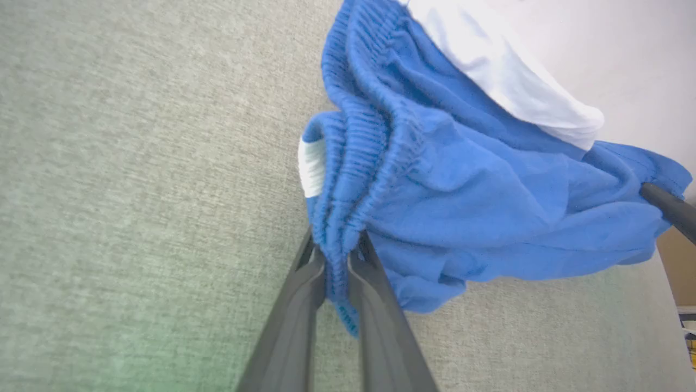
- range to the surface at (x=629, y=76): 439 mm
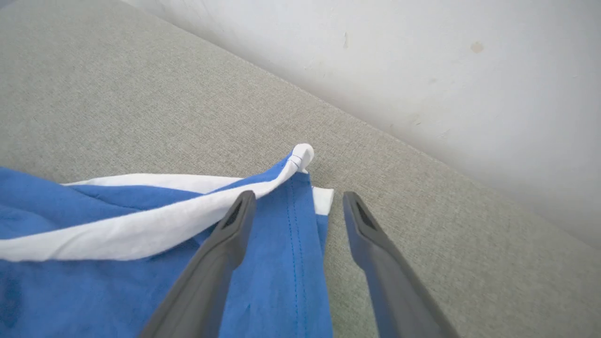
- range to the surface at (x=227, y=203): 138 mm
